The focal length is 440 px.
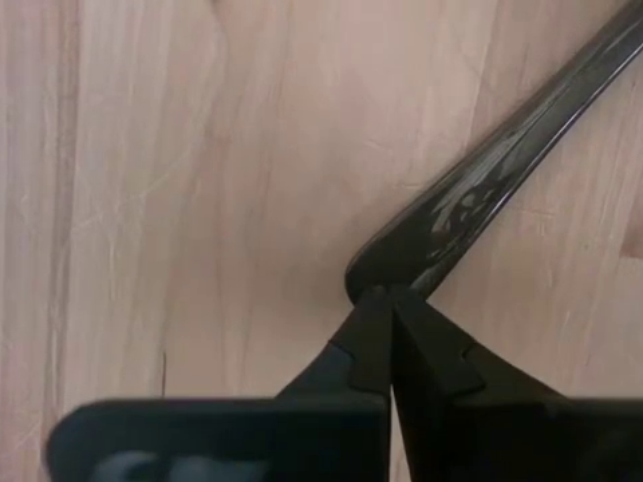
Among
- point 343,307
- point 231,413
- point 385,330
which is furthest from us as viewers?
point 343,307

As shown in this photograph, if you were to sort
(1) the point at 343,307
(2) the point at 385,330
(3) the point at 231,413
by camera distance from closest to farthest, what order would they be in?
(3) the point at 231,413
(2) the point at 385,330
(1) the point at 343,307

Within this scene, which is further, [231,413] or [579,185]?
[579,185]

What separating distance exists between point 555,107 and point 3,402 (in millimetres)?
143

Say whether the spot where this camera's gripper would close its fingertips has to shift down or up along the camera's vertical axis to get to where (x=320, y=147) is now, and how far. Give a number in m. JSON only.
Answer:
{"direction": "up", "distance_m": 0.038}

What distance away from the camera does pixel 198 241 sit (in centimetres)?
9.7

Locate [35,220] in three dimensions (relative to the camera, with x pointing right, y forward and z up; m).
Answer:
(-0.062, 0.096, 0.005)

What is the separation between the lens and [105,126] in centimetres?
9.2

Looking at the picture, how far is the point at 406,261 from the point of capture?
0.315 feet

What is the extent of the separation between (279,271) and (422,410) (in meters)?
0.043

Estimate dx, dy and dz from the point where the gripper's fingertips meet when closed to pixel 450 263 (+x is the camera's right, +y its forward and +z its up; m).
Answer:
(0.014, -0.012, 0.013)

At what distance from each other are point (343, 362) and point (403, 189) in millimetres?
43

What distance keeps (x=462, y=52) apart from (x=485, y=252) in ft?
0.143

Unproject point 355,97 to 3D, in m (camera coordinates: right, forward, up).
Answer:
(0.007, 0.090, 0.030)

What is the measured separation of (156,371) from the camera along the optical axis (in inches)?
4.10

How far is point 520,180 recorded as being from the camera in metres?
0.093

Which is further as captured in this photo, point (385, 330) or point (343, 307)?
point (343, 307)

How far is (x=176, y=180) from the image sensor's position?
94 millimetres

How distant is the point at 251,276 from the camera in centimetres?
9.8

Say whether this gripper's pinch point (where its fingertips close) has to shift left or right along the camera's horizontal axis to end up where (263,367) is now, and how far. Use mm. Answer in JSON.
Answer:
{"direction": "left", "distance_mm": 29}

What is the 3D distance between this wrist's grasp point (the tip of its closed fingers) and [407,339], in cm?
3.1

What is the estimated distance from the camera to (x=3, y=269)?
0.098 meters

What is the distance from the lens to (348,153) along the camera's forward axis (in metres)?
0.092

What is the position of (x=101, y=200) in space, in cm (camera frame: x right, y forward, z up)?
(-4.7, 9.5, 0.9)

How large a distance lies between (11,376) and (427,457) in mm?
96

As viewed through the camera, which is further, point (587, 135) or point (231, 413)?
point (587, 135)
